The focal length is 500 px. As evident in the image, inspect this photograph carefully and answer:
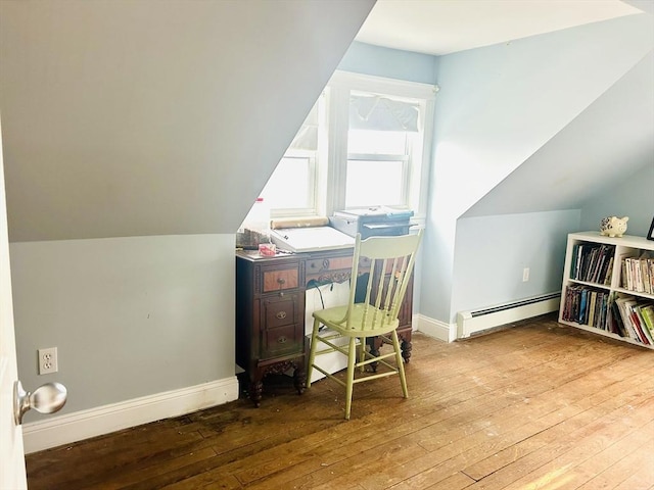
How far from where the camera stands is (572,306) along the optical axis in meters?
4.09

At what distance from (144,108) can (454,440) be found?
76.7 inches

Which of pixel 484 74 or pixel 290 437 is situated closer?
pixel 290 437

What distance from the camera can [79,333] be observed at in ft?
7.29

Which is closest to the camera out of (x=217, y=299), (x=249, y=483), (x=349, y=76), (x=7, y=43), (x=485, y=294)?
(x=7, y=43)

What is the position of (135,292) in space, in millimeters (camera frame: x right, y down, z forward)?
(-885, 219, 2326)

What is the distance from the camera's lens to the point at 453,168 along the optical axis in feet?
11.6

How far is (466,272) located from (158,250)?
2267 millimetres

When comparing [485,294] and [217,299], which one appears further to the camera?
[485,294]

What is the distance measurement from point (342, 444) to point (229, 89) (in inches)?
63.2

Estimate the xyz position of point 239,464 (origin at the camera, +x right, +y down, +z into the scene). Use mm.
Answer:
(-368, 926, 2119)

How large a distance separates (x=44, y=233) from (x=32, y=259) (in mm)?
129

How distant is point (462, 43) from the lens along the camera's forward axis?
316 cm

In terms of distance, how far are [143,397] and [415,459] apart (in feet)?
4.28

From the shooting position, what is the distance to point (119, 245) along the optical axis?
2256 millimetres

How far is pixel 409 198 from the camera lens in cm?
372

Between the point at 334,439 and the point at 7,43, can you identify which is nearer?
the point at 7,43

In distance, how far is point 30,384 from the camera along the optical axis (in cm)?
214

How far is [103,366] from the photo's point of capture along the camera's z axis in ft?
7.55

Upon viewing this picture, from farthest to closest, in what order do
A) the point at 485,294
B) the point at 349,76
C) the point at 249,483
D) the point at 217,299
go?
the point at 485,294 > the point at 349,76 > the point at 217,299 > the point at 249,483

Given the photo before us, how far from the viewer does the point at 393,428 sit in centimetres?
245

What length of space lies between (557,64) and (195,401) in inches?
106

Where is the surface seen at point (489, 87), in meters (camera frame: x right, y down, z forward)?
(1.05, -1.01, 3.23)
